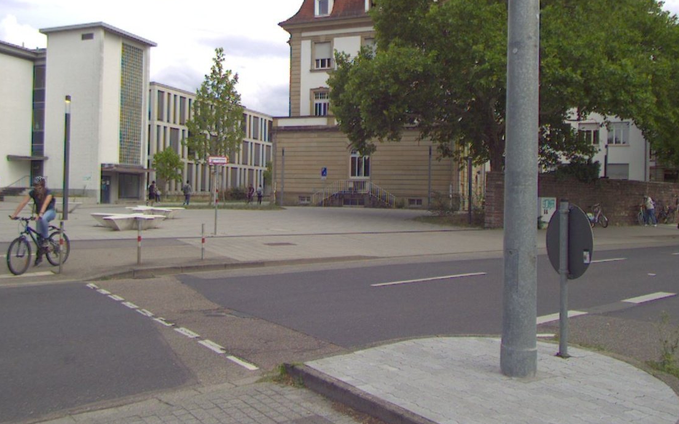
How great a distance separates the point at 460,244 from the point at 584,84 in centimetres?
1057

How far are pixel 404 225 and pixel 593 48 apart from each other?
10198 mm

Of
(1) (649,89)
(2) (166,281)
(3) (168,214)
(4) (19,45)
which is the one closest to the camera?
(2) (166,281)

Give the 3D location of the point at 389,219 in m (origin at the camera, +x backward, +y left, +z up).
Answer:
(-24.38, -1.94, -0.27)

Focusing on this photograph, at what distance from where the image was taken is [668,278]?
36.8 ft

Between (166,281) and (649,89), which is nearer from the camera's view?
(166,281)

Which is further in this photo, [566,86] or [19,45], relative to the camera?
[19,45]

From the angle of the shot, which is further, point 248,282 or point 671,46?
point 671,46

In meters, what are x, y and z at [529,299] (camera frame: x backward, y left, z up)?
(-8.59, -2.59, -1.15)

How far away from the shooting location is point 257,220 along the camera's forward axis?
21.3 m

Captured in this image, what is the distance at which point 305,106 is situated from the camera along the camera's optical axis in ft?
167

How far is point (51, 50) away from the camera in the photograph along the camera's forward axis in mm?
44564

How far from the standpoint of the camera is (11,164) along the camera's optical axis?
4446 cm

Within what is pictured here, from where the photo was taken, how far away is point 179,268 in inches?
453

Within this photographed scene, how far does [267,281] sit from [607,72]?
58.6ft

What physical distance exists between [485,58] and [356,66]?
5685 mm

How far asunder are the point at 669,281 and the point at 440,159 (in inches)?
1333

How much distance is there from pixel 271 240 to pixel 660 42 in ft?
66.9

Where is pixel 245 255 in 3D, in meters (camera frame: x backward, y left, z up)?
(-13.04, 2.05, -0.89)

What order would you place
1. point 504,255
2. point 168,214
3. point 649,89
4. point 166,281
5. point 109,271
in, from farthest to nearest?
1. point 649,89
2. point 168,214
3. point 109,271
4. point 166,281
5. point 504,255

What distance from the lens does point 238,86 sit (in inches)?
1439

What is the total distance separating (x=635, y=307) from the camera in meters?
8.27

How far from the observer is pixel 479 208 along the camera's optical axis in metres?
30.5
